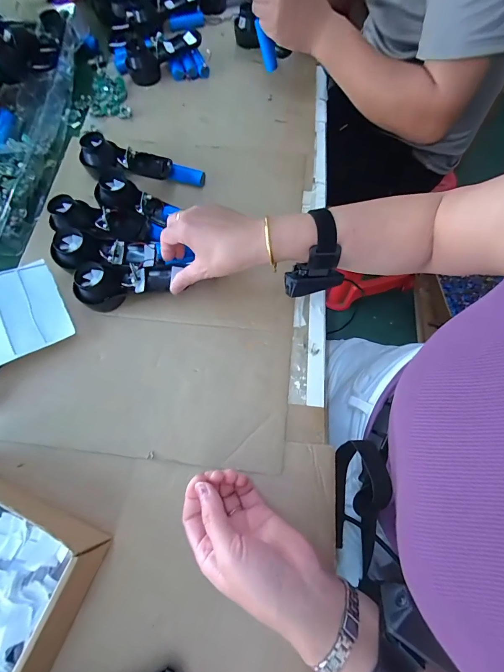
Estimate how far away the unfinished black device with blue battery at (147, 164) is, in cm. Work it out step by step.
Endpoints: (79, 139), (203, 186)
True size ≈ 21.0 cm
Size in the image = sqrt((203 - 79)^2 + (186 - 139)^2) = 133 px
Focal length ≈ 320 px
Distance from the camera = focal length * true size / size in the image = 320 * 21.0 / 133 = 50.5 cm
